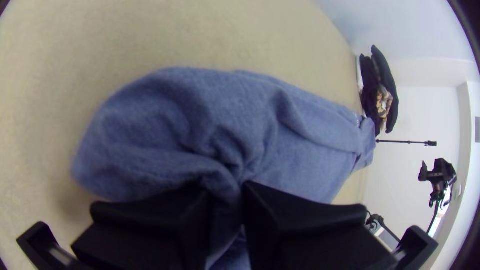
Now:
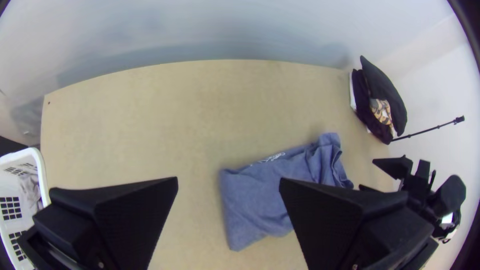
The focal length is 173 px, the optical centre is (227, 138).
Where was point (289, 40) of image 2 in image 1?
out of view
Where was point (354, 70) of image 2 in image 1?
[362, 55]
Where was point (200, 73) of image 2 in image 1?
out of view
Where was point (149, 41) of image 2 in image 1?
out of view
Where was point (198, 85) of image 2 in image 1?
out of view
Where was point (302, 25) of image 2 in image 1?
out of view
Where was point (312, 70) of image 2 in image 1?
[336, 32]
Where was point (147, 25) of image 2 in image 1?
out of view
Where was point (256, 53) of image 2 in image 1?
out of view
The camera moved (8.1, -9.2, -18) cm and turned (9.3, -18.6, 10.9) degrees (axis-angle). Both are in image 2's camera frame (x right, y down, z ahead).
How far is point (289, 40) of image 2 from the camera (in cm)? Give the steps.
Same point in image 1: out of view, so can't triangulate
Estimated depth: about 50.4 cm
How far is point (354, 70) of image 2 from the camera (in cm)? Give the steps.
Same point in image 1: (362, 55)
Lens distortion: too large to triangulate
Estimated depth: about 51.2 cm
